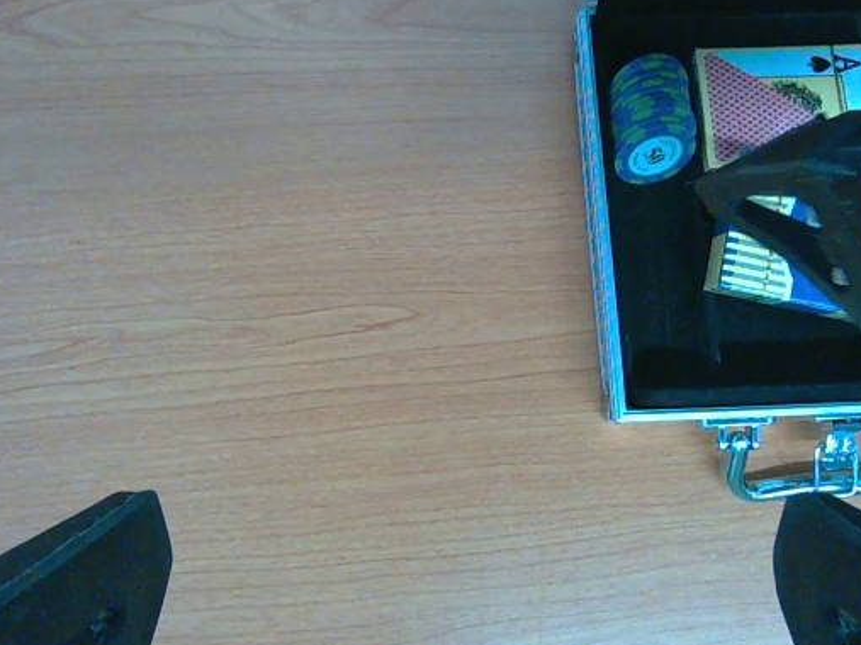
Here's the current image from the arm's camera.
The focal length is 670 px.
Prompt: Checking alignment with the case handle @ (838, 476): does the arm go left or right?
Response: right

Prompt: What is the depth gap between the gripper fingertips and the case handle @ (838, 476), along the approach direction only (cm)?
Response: 17.3 centimetres

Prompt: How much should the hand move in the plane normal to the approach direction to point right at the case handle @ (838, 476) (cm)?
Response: 17.2 centimetres right / 13.5 centimetres down

